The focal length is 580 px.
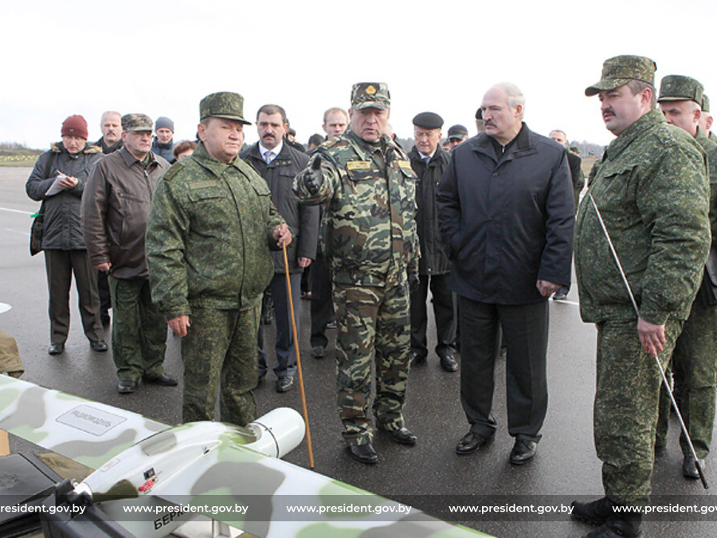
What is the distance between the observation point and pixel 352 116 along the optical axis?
12.1ft

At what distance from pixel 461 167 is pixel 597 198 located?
1064mm

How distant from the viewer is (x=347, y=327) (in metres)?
3.66

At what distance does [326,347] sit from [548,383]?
2.17 m

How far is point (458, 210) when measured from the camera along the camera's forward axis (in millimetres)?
3900

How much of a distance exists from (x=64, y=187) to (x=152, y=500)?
180 inches

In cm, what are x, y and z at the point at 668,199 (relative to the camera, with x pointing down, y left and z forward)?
(-31, -137, 259)

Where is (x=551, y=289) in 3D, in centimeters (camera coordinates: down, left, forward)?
(12, -115, 347)

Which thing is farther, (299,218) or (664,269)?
(299,218)

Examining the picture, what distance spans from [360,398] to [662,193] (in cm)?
207

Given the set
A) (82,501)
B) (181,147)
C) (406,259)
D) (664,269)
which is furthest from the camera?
(181,147)

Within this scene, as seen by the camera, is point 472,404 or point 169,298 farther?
point 472,404

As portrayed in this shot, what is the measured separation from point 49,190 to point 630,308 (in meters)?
5.16

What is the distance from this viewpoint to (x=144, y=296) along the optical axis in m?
4.93

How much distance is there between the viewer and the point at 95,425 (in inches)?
83.0

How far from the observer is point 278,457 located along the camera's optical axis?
225 centimetres

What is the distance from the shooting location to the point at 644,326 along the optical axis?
2.67 meters

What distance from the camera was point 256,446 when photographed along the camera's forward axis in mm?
2092

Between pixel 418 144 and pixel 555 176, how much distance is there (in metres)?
2.10

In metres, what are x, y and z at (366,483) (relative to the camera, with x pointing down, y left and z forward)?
(1.26, -0.05, 3.42)

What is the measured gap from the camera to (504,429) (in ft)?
13.6

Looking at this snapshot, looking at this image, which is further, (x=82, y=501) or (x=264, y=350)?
(x=264, y=350)

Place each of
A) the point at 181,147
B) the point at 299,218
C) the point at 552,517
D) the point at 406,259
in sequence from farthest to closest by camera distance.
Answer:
the point at 181,147
the point at 299,218
the point at 406,259
the point at 552,517
